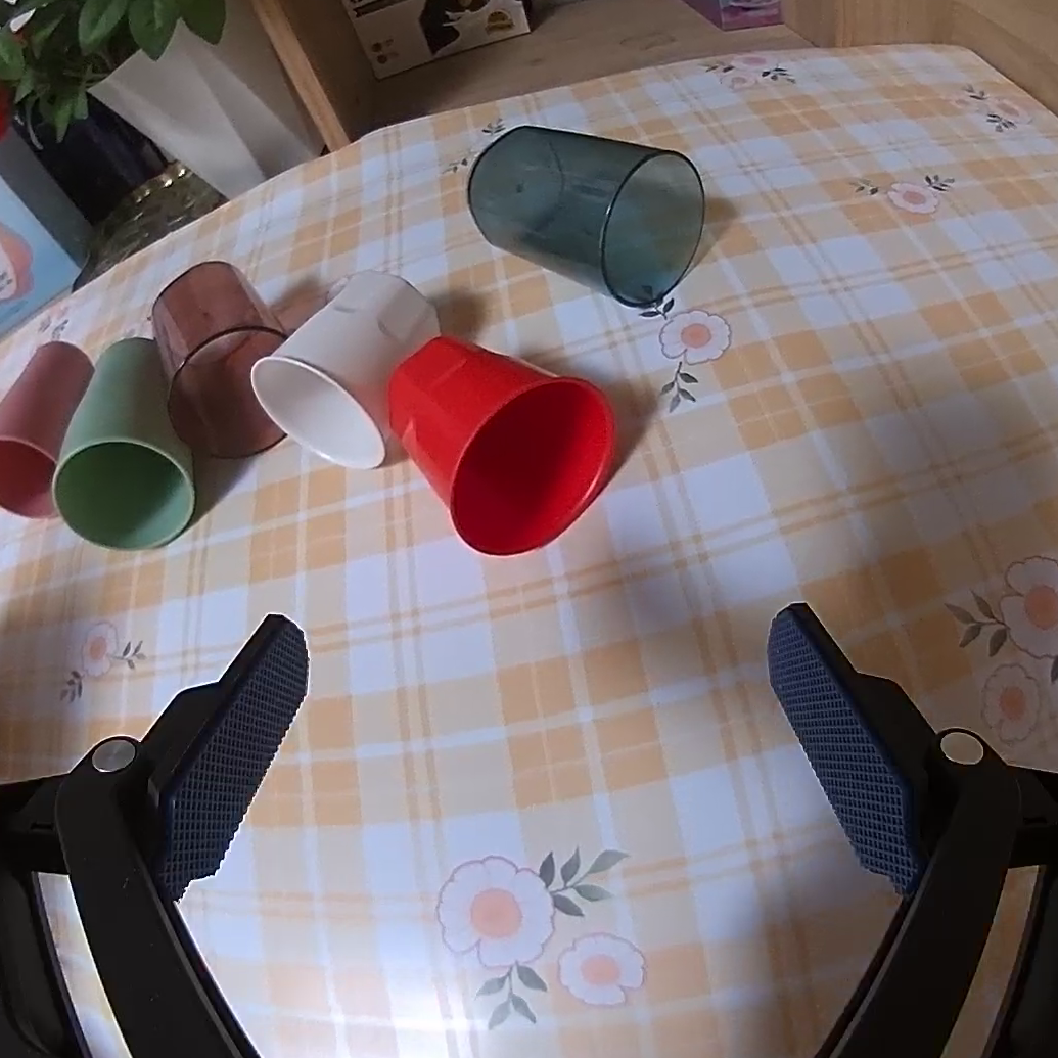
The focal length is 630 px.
Q1. Would moving the red cup at 516,445 a bit to the right, as the camera sees it, bring it sideways closer to the green cup at 124,481?
A1. No.

Q2. If we want the white cup at 339,362 and the red cup at 516,445 less likely to touch, which way should the red cup at 516,445 be nudged sideways in the picture, right or left?
A2. Right.

Q3. If the aim is to nudge the white cup at 339,362 so it ends up further from the green cup at 124,481, should the gripper contact the white cup at 339,362 on its left or right side from the camera's perspective?
A3. Left.

